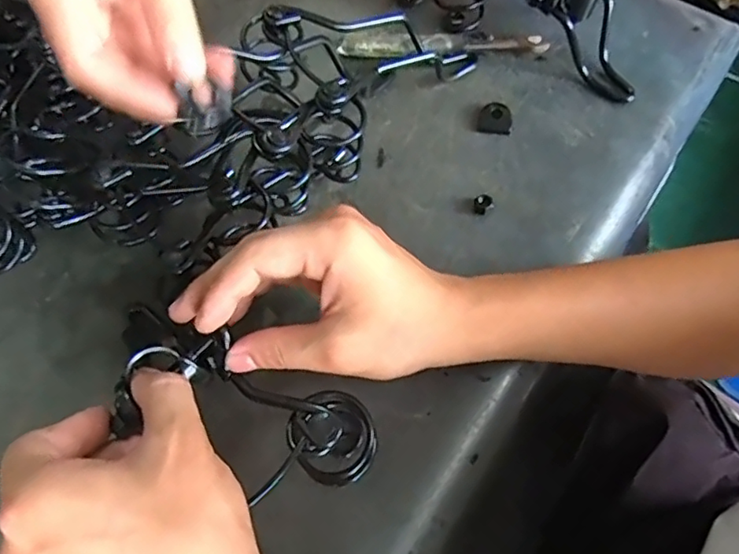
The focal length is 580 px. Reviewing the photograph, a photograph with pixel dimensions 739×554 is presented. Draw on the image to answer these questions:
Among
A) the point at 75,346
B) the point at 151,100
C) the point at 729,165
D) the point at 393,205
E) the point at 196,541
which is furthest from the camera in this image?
the point at 729,165

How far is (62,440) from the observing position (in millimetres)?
259

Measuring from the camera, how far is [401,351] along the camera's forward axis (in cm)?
28.2

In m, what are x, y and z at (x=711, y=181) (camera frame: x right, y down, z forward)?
(0.781, -0.218, 1.318)

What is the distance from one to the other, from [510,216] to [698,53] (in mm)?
226

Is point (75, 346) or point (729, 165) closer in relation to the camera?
point (75, 346)

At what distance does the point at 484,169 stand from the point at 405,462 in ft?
0.717

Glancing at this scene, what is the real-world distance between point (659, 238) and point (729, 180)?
0.193 meters

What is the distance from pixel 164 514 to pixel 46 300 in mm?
230

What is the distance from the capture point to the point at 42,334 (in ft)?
1.233

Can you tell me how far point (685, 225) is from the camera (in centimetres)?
134.3

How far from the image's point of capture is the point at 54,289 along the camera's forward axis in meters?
0.388

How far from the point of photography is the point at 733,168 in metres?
1.298

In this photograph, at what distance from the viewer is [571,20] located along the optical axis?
43.4cm

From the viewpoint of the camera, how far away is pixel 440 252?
40.7 centimetres

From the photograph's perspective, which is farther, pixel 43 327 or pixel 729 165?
pixel 729 165

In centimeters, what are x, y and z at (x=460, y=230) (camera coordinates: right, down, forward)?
(6.5, -3.3, 40.9)

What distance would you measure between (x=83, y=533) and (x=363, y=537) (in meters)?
0.157

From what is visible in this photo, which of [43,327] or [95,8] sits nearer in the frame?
[95,8]

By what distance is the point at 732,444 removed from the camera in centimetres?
43.9

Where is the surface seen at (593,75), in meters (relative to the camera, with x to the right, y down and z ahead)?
(0.181, -0.162, 0.466)

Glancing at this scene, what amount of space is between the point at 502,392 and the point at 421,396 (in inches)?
1.99

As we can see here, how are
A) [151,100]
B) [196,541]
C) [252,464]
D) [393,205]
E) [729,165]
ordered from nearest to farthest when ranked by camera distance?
1. [196,541]
2. [151,100]
3. [252,464]
4. [393,205]
5. [729,165]
